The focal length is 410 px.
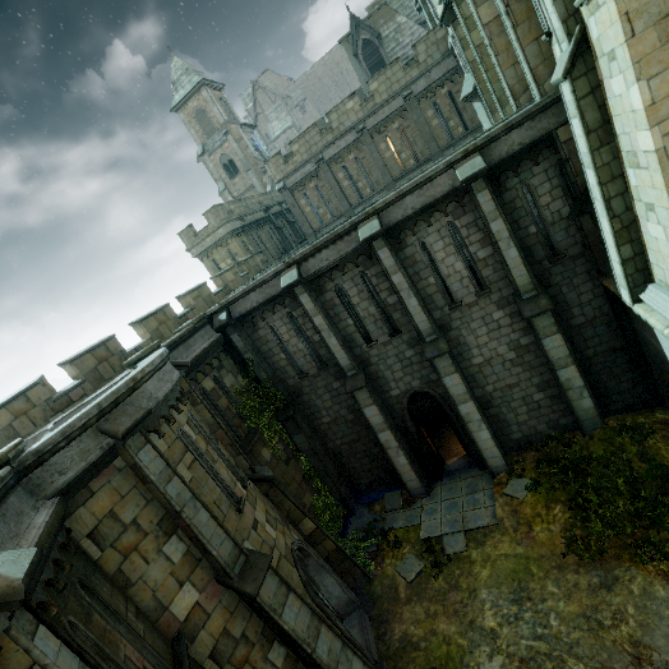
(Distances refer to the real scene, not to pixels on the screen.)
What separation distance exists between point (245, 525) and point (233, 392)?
6376mm

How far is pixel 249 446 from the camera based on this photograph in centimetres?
1474

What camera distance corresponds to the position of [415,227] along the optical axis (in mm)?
13345

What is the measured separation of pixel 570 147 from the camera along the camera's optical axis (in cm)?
1158

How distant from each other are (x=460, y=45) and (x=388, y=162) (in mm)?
8157

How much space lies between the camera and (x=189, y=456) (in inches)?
367

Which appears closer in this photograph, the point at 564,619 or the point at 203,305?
the point at 564,619

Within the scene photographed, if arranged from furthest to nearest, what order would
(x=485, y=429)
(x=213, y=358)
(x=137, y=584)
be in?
(x=213, y=358) → (x=485, y=429) → (x=137, y=584)

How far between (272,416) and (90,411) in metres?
9.69

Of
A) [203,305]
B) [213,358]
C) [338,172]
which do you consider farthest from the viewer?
[338,172]

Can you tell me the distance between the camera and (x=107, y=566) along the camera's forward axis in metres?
6.95

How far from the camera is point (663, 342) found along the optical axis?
34.8ft

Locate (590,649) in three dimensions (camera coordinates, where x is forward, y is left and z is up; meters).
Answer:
(9.05, -5.67, -7.02)

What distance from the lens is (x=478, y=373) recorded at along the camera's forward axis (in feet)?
48.0

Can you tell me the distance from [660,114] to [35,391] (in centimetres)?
1790

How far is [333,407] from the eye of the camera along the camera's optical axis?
1662 centimetres

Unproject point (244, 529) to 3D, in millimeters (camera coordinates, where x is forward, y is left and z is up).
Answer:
(9751, 2245, -4822)

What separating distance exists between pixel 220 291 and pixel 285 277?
35.2 ft

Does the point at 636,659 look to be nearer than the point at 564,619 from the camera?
Yes

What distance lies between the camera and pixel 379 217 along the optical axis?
43.1 feet

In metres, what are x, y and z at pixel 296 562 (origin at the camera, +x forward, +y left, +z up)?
(10.69, 1.04, -6.17)

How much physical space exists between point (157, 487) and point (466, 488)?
37.9 feet

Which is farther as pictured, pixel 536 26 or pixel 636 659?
pixel 536 26
